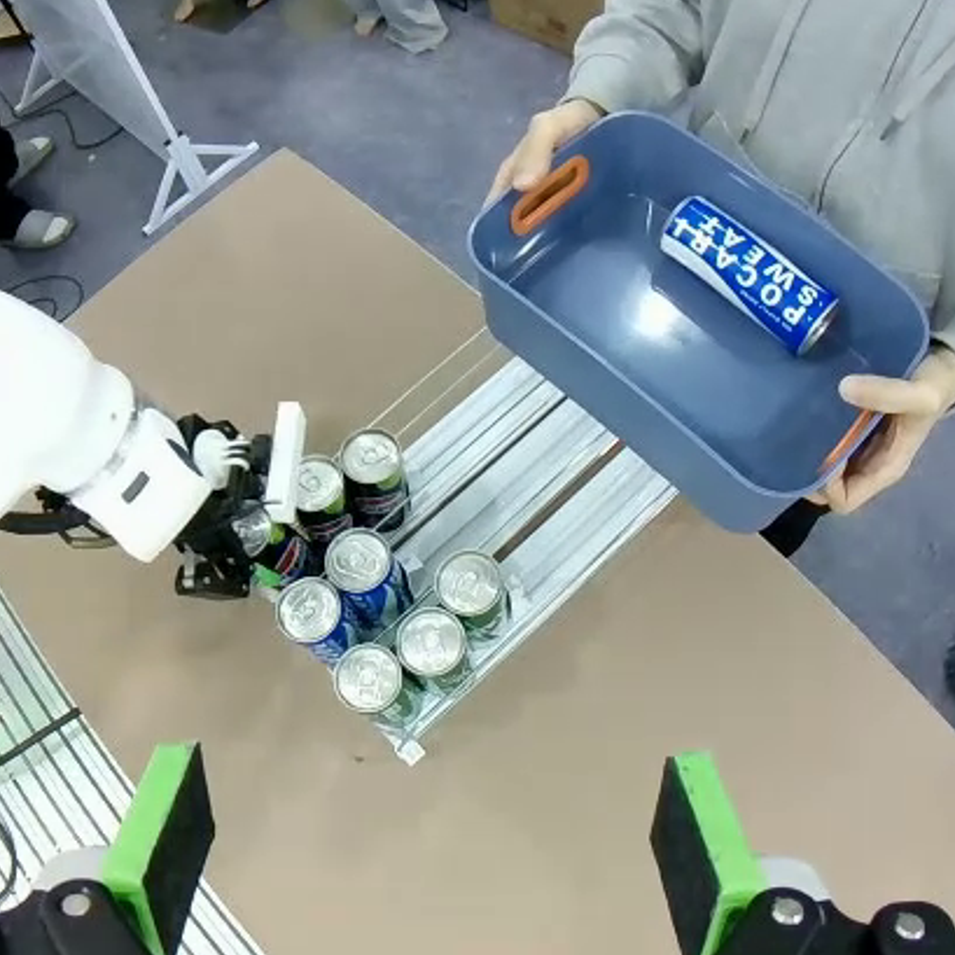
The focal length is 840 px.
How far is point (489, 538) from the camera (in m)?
0.78
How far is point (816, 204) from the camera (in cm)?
58.7
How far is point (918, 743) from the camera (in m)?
0.67
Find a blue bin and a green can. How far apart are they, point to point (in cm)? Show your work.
Blue bin: pixel (743, 421), depth ≈ 58.9 cm
Green can: pixel (428, 640), depth ≈ 61.3 cm
Gap in the image plane ≈ 28.5 cm
Depth gap = 61.3 - 58.9 = 2.4 cm
Straight-line distance = √(gap in the image plane² + depth gap²) = √(28.5² + 2.4²) = 28.6 cm
